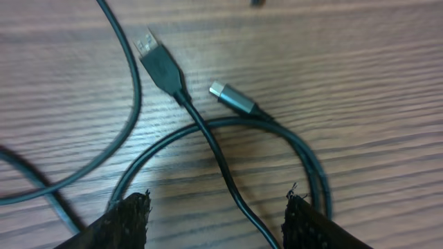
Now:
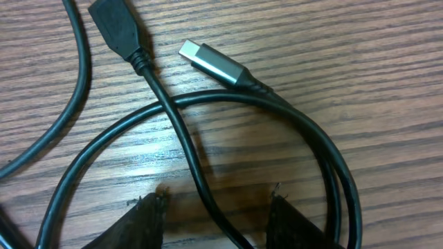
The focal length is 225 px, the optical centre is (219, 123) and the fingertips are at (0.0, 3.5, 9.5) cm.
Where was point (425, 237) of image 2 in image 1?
[374, 221]
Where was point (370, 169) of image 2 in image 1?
[338, 174]
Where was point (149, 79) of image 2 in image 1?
[189, 109]
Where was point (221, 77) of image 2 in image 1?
[239, 108]
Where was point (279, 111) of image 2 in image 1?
[278, 132]
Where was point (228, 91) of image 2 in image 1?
[243, 118]
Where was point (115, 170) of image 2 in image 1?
[158, 174]
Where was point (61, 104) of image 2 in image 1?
[117, 124]
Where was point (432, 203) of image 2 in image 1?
[378, 196]
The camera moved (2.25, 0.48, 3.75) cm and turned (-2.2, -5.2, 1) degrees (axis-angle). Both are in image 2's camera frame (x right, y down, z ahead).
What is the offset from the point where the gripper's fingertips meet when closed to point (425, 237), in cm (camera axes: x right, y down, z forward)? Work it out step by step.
Same point in image 1: (374, 221)
Lens distortion: small
With the camera's turn undone = (374, 221) rotated by (2.2, 5.2, -1) degrees = (405, 214)
Disparity in y = 214 − 237 = -23 px
Pixels from centre = 214 − 123 = 91 px
Depth = (focal length × move down − pixels from centre × move ahead) / disparity = (225 × 0.48 − 91 × 3.75) / (-23) = (108 − 341.25) / (-23) = -233.25 / (-23) = 10.1 cm
Right of the camera = (x − centre x) × depth / focal length = (425 − 219) × 10.1 / 225 = 9.2 cm
Down from the camera = (y − centre y) × depth / focal length = (237 − 123) × 10.1 / 225 = 5.1 cm
From the fingertips = (right, down, depth) − fingertips = (9.2, 5.1, 10.1) − (0.0, 3.5, 9.5) = (9.2, 1.6, 0.6) cm
Would the fingertips close on that exact spot? no
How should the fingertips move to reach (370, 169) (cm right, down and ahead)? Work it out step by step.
Same point in image 1: (338, 174)
Lens distortion: small
With the camera's turn undone = (338, 174) rotated by (2.2, 5.2, -1) degrees = (365, 165)
Disparity in x = 365 − 370 = -5 px, too small to triangulate
Depth by eye ≈ 10.0 cm
Right of the camera = (x − centre x) × depth / focal length = (370 − 219) × 10.0 / 225 = 6.7 cm
Down from the camera = (y − centre y) × depth / focal length = (169 − 123) × 10.0 / 225 = 2.0 cm
From the fingertips = (right, down, depth) − fingertips = (6.7, 2.0, 10.0) − (0.0, 3.5, 9.5) = (6.7, -1.5, 0.5) cm
Would the fingertips close on that exact spot? no
